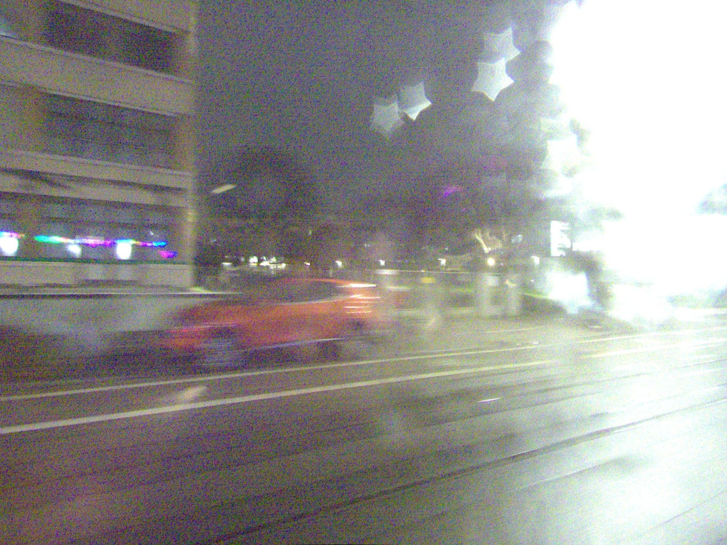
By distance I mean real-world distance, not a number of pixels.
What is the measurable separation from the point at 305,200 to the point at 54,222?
27190 mm

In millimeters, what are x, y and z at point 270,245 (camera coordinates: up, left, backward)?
(2670, 9486, -45238)

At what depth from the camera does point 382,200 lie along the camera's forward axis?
1293 inches

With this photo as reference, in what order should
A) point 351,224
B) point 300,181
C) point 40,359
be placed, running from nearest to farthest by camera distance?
point 40,359, point 351,224, point 300,181

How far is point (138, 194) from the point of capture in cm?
1965

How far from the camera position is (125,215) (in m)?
19.8

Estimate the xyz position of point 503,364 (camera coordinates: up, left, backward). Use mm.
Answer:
(-1611, -2539, -8269)

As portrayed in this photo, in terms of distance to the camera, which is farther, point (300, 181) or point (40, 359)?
point (300, 181)

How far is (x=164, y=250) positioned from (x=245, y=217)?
23.6m

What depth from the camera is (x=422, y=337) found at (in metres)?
11.9

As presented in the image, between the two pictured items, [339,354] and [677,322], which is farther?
[677,322]

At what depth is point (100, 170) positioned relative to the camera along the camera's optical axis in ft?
61.8

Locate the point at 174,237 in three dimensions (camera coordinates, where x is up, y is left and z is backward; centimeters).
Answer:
(157, 886, -2059)

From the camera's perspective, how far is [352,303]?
9085mm

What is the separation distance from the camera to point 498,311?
19871 mm

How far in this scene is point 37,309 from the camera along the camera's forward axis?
10357 millimetres

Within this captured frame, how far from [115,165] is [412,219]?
16.7 meters

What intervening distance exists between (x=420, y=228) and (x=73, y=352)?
2064cm

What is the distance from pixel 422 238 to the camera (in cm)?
2408

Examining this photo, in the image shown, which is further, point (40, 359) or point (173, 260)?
point (173, 260)

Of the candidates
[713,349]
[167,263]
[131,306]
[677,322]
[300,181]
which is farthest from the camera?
[300,181]

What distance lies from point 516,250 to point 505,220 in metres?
3.18

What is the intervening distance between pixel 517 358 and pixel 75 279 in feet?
59.0
